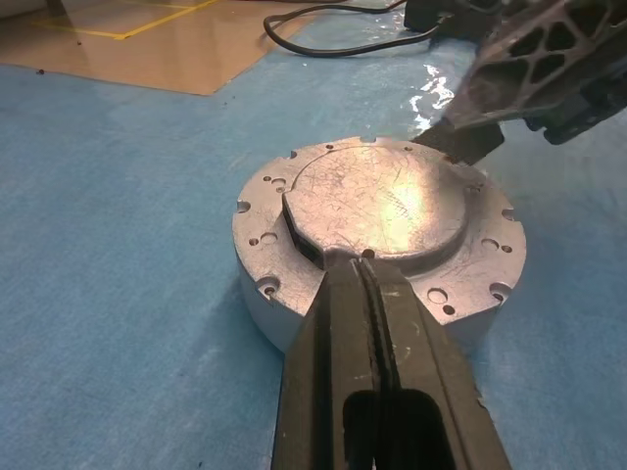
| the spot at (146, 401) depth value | 116 mm |
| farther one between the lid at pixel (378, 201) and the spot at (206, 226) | the spot at (206, 226) |
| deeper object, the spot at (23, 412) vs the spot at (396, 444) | the spot at (23, 412) |
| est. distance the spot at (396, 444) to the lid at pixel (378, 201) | 79 mm |
